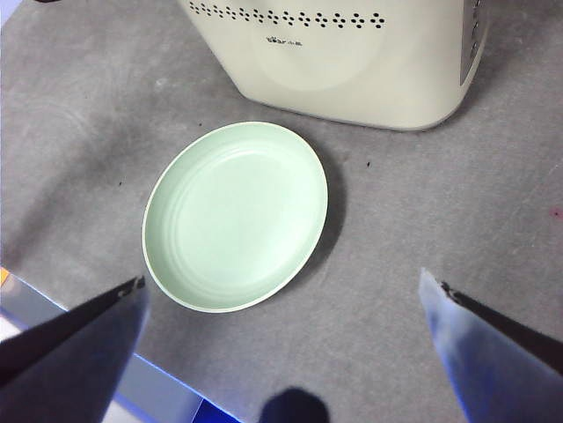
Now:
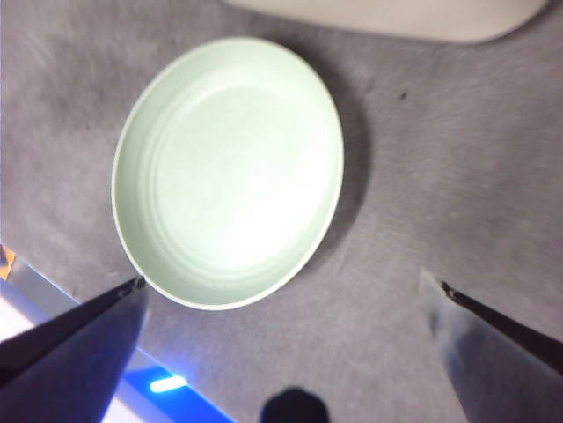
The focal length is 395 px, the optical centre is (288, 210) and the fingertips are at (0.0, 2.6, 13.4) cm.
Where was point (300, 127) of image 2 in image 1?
[295, 182]
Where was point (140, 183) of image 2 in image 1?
[165, 223]
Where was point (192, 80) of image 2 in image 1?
[215, 149]
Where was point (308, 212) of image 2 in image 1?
[299, 241]
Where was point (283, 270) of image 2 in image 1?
[279, 280]
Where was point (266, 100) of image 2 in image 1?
[270, 164]
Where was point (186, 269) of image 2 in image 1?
[199, 288]
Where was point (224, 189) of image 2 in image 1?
[233, 227]
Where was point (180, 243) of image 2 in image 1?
[194, 269]
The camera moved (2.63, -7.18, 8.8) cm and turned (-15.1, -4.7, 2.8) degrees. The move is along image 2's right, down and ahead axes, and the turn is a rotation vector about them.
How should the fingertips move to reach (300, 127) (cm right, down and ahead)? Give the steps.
In image 1: (295, 182)
Lens distortion: small
Corrected for the turn = (295, 182) rotated by (15.1, 4.7, -2.8) degrees = (325, 71)
Disparity in y = 71 - 127 = -56 px
Pixels from centre = 71 - 210 = -139 px
Depth = (focal length · move down - pixels from centre · move ahead) / disparity = (395 · (-7.18) - (-139) · 8.8) / (-56) = (-2836.1 - (-1223.2)) / (-56) = -1612.9 / (-56) = 28.8 cm
Right of the camera = (x - centre x) · depth / focal length = (300 - 288) · 28.8 / 395 = 0.9 cm
Down from the camera = (y - centre y) · depth / focal length = (127 - 210) · 28.8 / 395 = -6.1 cm
From the fingertips = (right, down, depth) - fingertips = (0.9, -6.1, 28.8) - (0.0, 2.6, 13.4) = (0.9, -8.7, 15.4) cm
Would closing now pinch that exact spot? no
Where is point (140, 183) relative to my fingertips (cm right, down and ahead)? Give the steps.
In image 1: (165, 223)
Lens distortion: small
Corrected for the turn = (165, 223) rotated by (15.1, 4.7, -2.8) degrees = (196, 123)
Disparity in y = 123 - 183 = -60 px
Pixels from centre = 123 - 210 = -87 px
Depth = (focal length · move down - pixels from centre · move ahead) / disparity = (395 · (-7.18) - (-87) · 8.8) / (-60) = (-2836.1 - (-765.6)) / (-60) = -2070.5 / (-60) = 34.5 cm
Right of the camera = (x - centre x) · depth / focal length = (140 - 288) · 34.5 / 395 = -12.9 cm
Down from the camera = (y - centre y) · depth / focal length = (183 - 210) · 34.5 / 395 = -2.4 cm
From the fingertips = (right, down, depth) - fingertips = (-12.9, -2.4, 34.5) - (0.0, 2.6, 13.4) = (-12.9, -5.0, 21.1) cm
Would closing now pinch that exact spot? no
